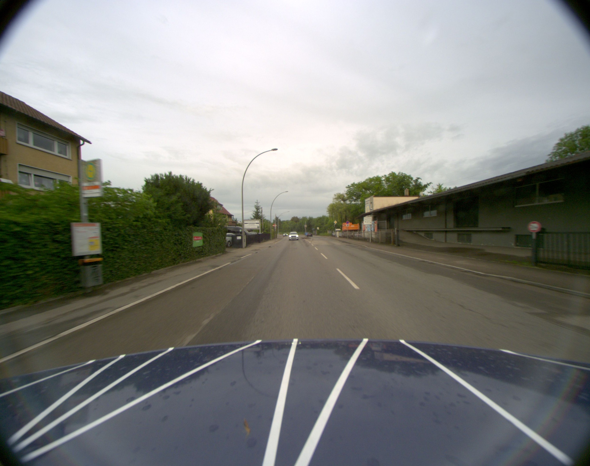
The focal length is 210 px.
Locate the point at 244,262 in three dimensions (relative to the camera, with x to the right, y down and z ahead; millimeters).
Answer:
(-2961, 1598, 11961)

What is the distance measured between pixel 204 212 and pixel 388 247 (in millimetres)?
16632

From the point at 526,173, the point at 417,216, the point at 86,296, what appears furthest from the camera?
the point at 417,216

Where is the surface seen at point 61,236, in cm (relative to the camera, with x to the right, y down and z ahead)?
(-576, 4, 509)

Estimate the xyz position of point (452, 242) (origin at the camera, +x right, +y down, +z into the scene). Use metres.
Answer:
(14.56, 0.65, 19.26)

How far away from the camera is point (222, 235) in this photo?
50.2 ft

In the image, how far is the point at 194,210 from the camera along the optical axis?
11381mm

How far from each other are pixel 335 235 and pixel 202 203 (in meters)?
45.2

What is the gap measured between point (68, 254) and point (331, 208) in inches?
2076

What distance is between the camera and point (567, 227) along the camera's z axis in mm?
10897

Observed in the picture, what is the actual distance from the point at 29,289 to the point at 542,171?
17.4m

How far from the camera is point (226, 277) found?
8110 millimetres

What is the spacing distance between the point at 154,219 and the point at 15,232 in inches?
173

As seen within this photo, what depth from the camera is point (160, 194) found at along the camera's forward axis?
34.0 ft

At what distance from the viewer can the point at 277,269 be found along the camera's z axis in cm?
936

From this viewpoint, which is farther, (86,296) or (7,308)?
(86,296)

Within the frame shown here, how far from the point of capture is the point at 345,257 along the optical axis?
45.7ft

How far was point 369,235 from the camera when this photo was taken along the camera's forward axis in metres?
30.5

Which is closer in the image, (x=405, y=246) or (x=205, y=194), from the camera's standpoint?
(x=205, y=194)

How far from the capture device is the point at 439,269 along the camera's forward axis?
936 cm

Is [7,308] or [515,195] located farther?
[515,195]

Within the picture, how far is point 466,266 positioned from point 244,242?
56.4ft

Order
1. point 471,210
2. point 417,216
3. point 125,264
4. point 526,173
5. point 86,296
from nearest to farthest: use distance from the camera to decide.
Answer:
1. point 86,296
2. point 125,264
3. point 526,173
4. point 471,210
5. point 417,216
